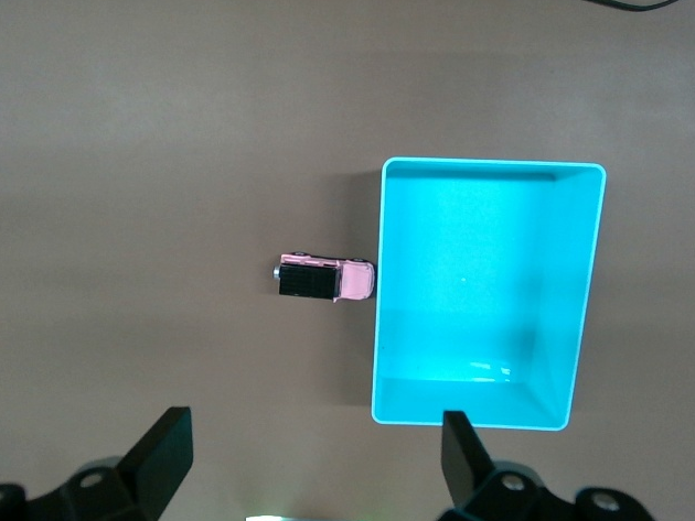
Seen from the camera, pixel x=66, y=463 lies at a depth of 64 centimeters.
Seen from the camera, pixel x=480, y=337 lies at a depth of 58 centimeters.
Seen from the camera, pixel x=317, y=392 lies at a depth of 60 centimeters.
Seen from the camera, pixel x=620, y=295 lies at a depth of 55 centimeters.
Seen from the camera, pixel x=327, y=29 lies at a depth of 50 centimeters.
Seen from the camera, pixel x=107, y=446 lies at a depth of 63 centimeters.
